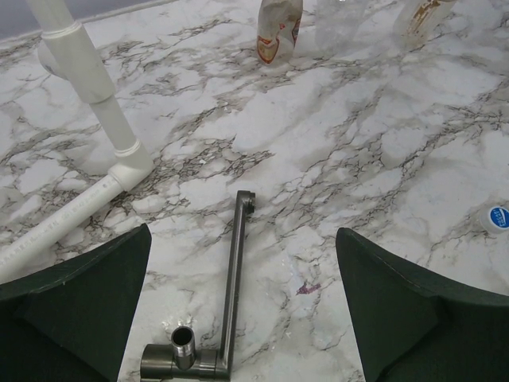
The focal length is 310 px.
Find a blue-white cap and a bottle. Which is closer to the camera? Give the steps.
Blue-white cap: at (494, 218), depth ≈ 35.8 cm
Bottle: at (280, 16), depth ≈ 39.7 cm
Depths: 35.8 < 39.7
Closer: blue-white cap
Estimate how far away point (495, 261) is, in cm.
35.4
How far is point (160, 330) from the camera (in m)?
0.32
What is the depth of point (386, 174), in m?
0.39
